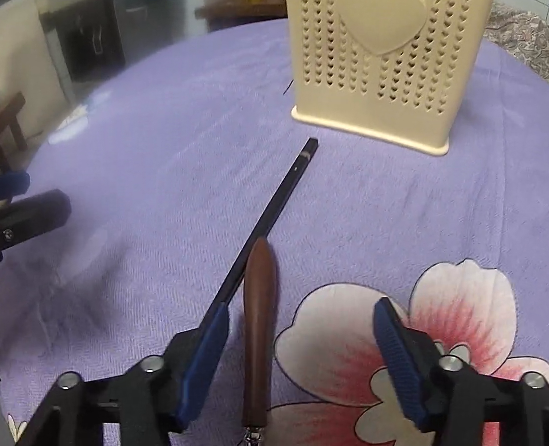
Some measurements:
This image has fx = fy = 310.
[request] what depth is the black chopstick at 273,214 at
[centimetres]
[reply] About 17.7 cm.
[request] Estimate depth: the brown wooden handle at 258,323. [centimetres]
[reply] Approximately 12.8 cm.
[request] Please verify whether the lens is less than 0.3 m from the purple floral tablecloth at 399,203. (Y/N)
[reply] Y
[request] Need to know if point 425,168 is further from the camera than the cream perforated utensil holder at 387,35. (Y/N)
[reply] Y
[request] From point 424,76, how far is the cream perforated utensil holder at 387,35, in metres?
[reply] Close to 0.039 m.
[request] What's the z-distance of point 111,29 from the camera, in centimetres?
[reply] Roughly 68.3 cm from the viewpoint.
